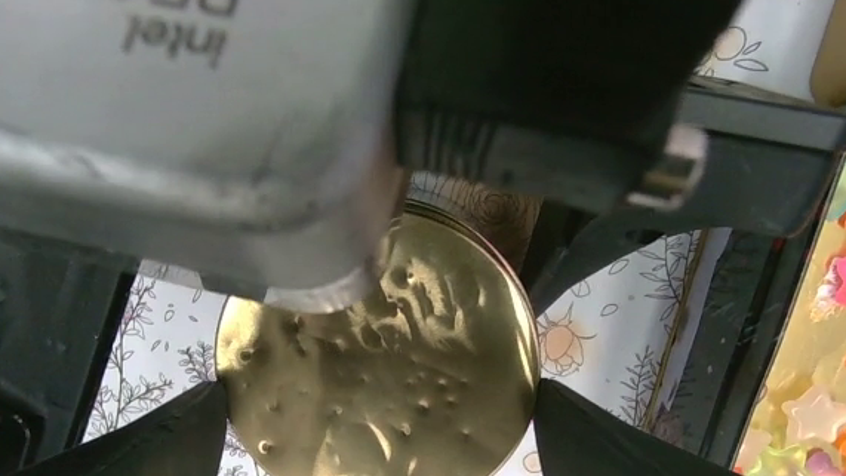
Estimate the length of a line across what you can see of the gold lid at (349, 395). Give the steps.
Actual span ~ 8.0 cm
Endpoints: (249, 449), (526, 301)
Apparent span = sqrt((526 - 249)**2 + (449 - 301)**2) = 314 px
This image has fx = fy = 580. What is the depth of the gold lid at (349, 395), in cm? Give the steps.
Distance = focal length * actual span / apparent span = 580 * 8.0 / 314 = 14.8 cm
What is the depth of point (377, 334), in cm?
14.2
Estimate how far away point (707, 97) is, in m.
0.08
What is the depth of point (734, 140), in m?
0.08
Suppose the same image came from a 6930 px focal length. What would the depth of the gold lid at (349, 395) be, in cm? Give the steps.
Distance = focal length * actual span / apparent span = 6930 * 8.0 / 314 = 176.6 cm
